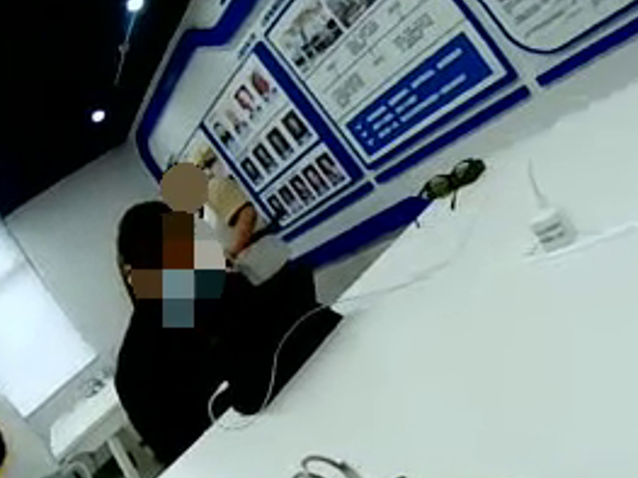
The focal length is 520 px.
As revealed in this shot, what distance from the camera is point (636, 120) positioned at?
2.185ft

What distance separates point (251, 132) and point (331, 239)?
996mm

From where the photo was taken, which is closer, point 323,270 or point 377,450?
point 377,450

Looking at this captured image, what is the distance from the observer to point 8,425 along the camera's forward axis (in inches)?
6.87

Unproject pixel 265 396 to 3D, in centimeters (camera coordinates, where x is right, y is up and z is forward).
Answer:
(-7.7, -22.6, 70.6)

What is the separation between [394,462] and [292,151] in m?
3.24

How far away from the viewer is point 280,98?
3.27 m

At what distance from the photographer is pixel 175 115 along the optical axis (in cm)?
419.3

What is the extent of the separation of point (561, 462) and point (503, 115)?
2358mm

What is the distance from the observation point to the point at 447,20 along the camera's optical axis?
2.23 m

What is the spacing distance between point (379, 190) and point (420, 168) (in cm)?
38.9

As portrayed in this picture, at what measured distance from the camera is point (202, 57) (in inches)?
138.91

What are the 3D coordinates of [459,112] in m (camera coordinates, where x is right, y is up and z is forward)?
(0.721, 0.652, 2.502)

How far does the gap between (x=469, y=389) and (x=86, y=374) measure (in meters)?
4.70

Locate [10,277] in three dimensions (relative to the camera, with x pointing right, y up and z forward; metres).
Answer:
(-2.951, -0.353, 4.243)

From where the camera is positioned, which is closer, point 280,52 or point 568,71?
point 568,71

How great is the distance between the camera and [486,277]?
572mm

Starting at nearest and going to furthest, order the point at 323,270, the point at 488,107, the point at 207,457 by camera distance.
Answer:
the point at 207,457
the point at 488,107
the point at 323,270

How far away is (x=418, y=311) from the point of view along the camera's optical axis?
63.1 cm

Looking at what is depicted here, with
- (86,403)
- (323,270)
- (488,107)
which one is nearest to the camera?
(488,107)

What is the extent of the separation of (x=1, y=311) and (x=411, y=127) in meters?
3.96

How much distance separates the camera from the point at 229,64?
11.080ft
